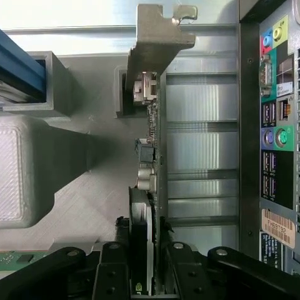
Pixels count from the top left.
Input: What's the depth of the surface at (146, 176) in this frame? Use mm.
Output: 138 mm
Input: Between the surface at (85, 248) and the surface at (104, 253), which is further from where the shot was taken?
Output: the surface at (85, 248)
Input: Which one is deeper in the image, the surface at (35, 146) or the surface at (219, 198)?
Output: the surface at (219, 198)
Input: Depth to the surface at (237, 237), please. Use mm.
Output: 206 mm
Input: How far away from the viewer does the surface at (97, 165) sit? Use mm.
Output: 196 mm
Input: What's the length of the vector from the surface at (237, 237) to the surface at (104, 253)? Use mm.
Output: 144 mm
